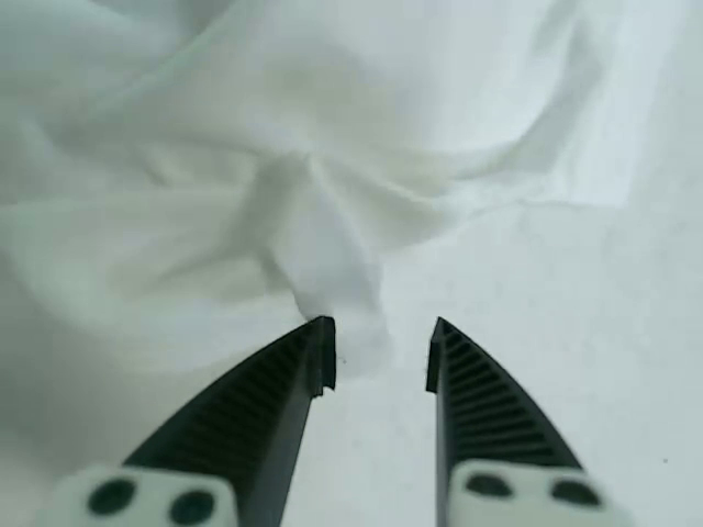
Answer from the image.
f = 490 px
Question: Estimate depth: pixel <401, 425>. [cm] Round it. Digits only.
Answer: 17

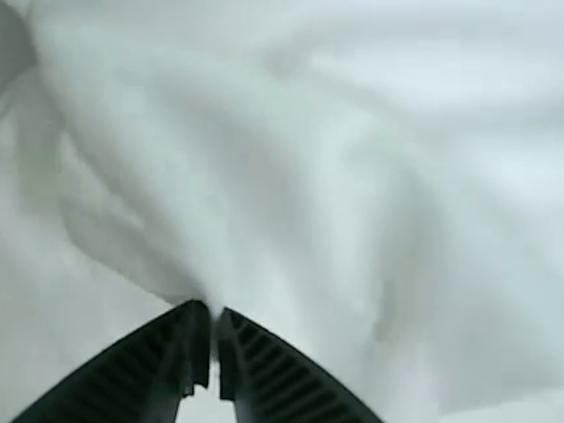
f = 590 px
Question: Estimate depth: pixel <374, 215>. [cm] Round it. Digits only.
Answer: 15

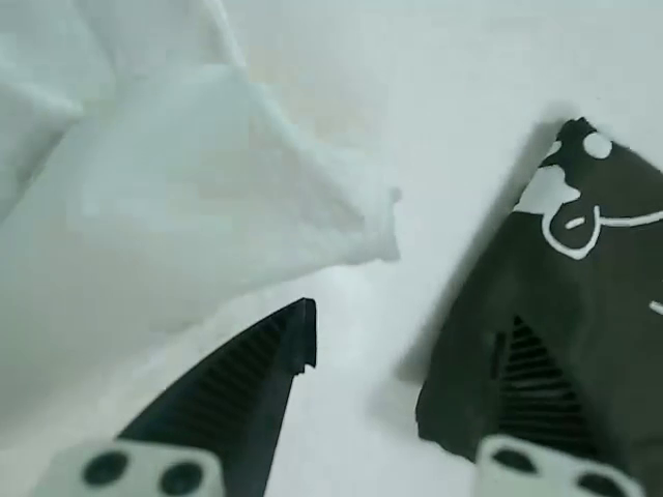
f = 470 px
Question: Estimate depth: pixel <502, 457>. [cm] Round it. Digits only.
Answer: 7

